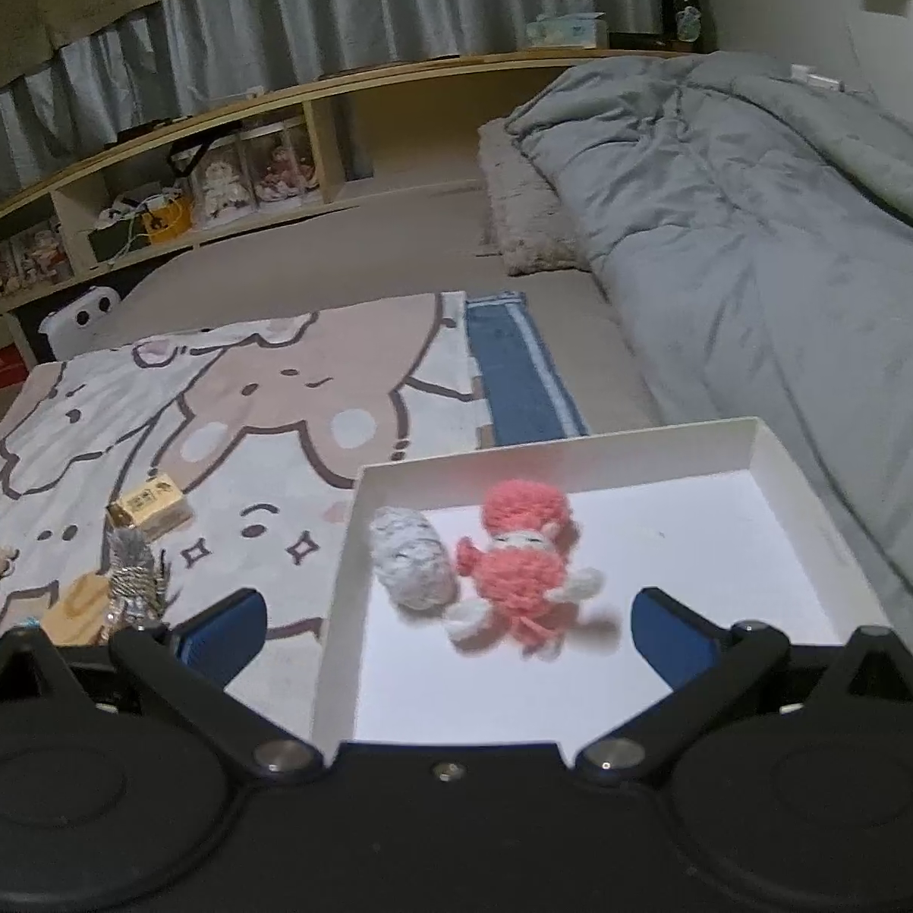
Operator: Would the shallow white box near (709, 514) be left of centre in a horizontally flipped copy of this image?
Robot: yes
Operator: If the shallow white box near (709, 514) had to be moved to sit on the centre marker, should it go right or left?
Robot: left
